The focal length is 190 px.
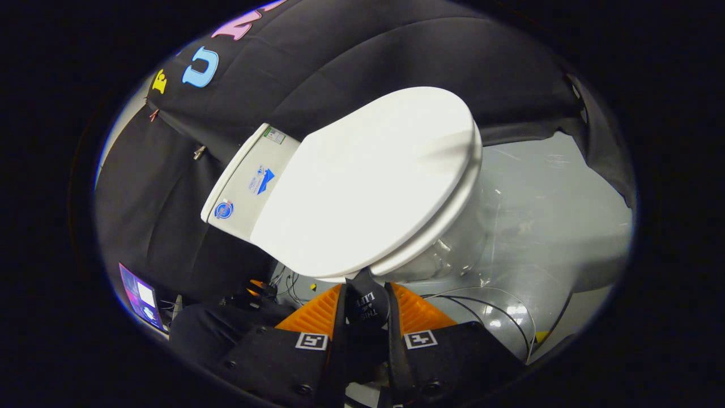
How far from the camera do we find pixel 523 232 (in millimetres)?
303

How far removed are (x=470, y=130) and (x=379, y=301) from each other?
158mm

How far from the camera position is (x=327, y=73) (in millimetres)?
420

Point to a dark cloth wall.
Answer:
(397, 57)

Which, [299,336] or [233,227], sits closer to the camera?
[299,336]

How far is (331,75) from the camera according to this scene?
424 millimetres

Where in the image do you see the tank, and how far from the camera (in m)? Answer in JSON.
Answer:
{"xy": [250, 181], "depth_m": 0.392}

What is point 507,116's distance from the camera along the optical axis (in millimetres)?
393

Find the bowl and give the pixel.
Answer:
[453,249]

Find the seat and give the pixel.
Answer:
[436, 226]

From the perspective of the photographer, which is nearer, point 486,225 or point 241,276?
point 486,225

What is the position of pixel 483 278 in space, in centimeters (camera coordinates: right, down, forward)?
(25.9, 17.0, 32.7)

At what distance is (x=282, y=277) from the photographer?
1.159 metres

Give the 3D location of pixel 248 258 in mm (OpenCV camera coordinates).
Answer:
(-837, 383, 1086)

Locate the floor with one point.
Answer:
[555, 215]

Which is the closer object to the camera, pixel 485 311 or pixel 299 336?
pixel 299 336

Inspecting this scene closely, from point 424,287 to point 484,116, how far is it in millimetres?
625

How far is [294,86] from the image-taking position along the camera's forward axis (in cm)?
47.8

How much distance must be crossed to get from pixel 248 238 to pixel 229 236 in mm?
876

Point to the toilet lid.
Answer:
(367, 181)

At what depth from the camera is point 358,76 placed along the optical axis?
42.2 cm

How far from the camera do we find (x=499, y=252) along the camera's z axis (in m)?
0.328

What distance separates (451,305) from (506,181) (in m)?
0.386
